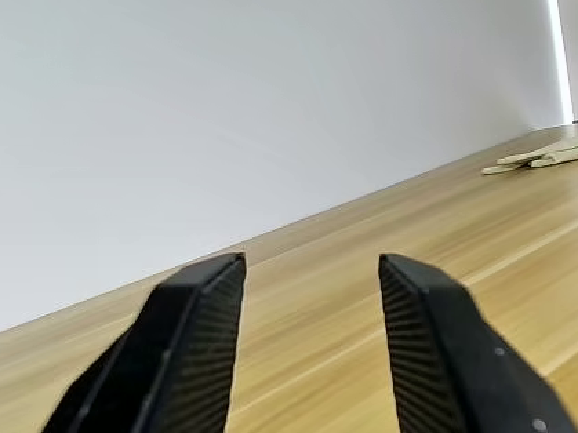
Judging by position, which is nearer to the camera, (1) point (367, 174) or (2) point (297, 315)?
(2) point (297, 315)

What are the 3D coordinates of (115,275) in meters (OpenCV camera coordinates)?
(-0.263, 0.089, 0.642)

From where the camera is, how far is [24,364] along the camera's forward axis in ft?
1.475

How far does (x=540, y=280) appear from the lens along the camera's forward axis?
31.7 centimetres

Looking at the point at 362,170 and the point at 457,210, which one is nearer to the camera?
the point at 457,210

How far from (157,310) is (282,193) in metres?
0.680

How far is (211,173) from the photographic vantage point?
690 millimetres

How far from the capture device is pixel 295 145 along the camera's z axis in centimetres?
75.0

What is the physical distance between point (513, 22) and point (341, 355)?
0.959 meters

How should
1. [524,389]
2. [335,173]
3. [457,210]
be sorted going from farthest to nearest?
[335,173] → [457,210] → [524,389]

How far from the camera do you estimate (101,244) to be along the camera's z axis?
2.067 ft

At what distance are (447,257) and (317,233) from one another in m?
0.258

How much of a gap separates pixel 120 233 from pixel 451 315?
63.8 cm

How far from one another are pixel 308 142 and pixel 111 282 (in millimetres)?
401

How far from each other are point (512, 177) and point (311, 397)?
548mm

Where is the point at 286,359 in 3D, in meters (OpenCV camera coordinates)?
(-0.002, 0.108, 0.313)

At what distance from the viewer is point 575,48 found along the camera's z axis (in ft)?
3.185

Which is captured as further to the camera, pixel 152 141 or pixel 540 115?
pixel 540 115

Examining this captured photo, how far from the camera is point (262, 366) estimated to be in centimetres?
31.4

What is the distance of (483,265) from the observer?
1.216 feet

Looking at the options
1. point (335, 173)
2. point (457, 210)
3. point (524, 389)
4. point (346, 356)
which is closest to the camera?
point (524, 389)

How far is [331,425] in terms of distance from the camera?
0.230 m

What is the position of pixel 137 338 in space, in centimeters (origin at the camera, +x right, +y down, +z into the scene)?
(-2.3, 1.9, 6.4)
